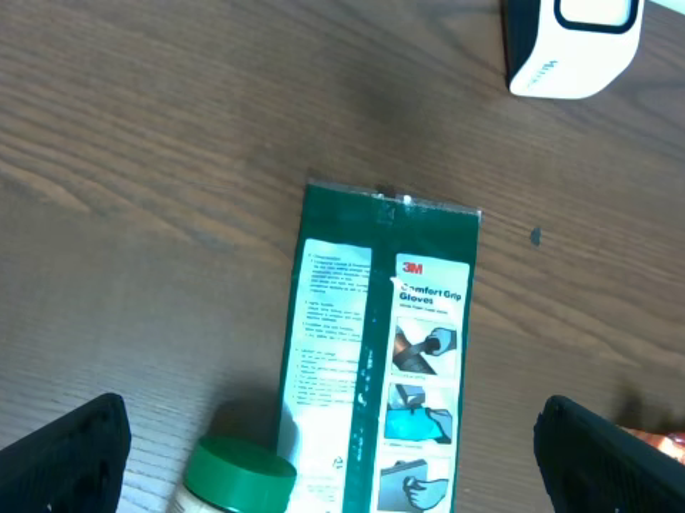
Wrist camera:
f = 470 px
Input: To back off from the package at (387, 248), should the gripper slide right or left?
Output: Left
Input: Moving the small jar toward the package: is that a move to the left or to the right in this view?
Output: Right
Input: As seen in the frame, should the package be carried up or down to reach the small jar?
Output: Down
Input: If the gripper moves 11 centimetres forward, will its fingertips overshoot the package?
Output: No
